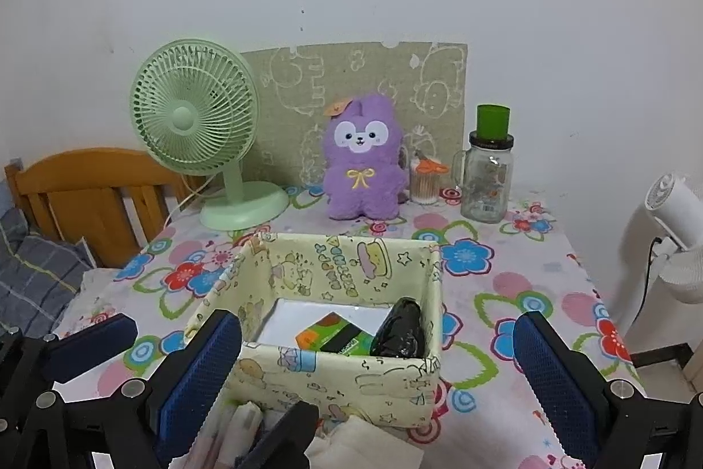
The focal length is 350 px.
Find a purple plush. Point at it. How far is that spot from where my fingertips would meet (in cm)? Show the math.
Where the fingertips would meet: at (379, 313), depth: about 12.9 cm
Purple plush: at (360, 162), depth: about 56.3 cm
Forward = object depth - fingertip depth = 56.3 - 12.9 = 43.4 cm
Right of the fingertips: about -2.7 cm
Down from the fingertips: about -12.3 cm
Straight-line distance = sqrt(forward^2 + right^2 + down^2) = sqrt(43.4^2 + (-2.7)^2 + (-12.3)^2) = 45.2 cm
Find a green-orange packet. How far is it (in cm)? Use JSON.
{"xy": [334, 334], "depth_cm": 32.1}
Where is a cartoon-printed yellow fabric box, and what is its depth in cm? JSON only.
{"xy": [340, 374], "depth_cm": 22.1}
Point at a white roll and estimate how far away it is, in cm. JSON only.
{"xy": [246, 419], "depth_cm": 24.3}
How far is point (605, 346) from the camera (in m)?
0.314
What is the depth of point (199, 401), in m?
0.075
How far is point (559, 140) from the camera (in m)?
0.632
